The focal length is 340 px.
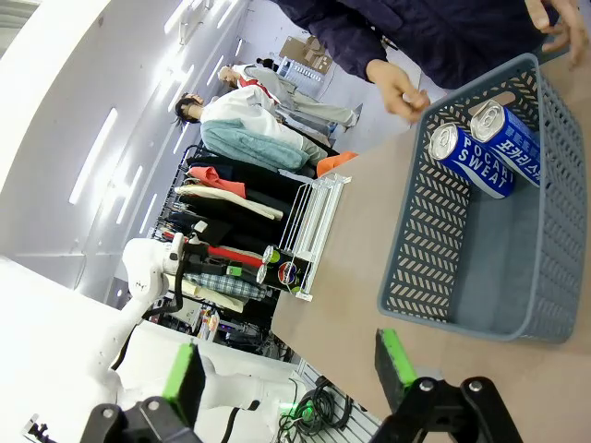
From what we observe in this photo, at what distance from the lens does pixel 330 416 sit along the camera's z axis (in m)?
0.817

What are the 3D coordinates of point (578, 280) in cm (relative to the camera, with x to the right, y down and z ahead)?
(31.2, 5.2, 26.6)

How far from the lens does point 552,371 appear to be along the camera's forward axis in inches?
10.96

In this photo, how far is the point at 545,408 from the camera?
26.3 cm

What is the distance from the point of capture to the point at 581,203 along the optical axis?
0.894 feet

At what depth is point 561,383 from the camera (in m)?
0.256

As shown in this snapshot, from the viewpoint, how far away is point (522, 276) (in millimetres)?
347

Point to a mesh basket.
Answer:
(434,249)

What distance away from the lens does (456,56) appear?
1.786 ft

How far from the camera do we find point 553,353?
0.288m
